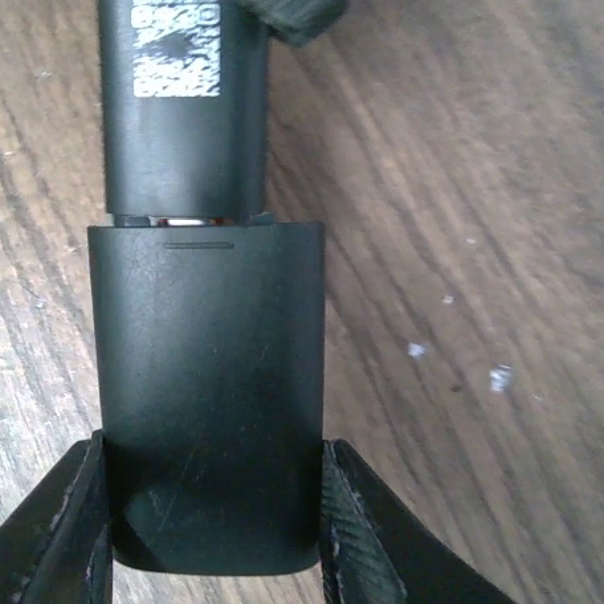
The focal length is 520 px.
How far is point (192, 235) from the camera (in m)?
0.08
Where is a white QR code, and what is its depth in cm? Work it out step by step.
Position in the image: (174, 0)
Opposite edges: (135, 32), (219, 32)
Size in the image = 219 - 135 = 84 px
Actual size ≈ 1.8 cm
Distance from the camera = focal length · actual size / size in the image = 520 · 1.8 / 84 = 11.1 cm
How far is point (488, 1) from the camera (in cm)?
16.1
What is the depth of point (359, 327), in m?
0.15
